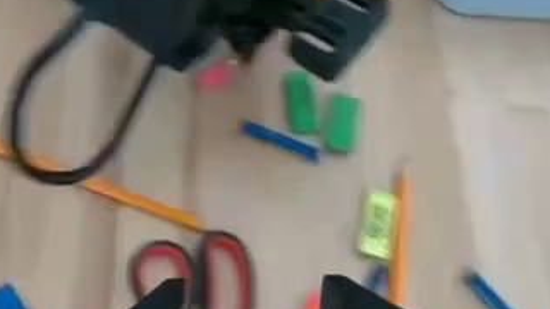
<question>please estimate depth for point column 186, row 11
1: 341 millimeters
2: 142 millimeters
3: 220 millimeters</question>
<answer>3: 220 millimeters</answer>
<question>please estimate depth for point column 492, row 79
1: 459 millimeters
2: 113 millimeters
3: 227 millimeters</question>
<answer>1: 459 millimeters</answer>
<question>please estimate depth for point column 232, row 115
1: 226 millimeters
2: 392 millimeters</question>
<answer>2: 392 millimeters</answer>
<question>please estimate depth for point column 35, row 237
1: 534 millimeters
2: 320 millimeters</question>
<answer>2: 320 millimeters</answer>
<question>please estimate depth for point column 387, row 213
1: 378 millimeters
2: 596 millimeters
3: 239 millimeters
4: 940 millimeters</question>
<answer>1: 378 millimeters</answer>
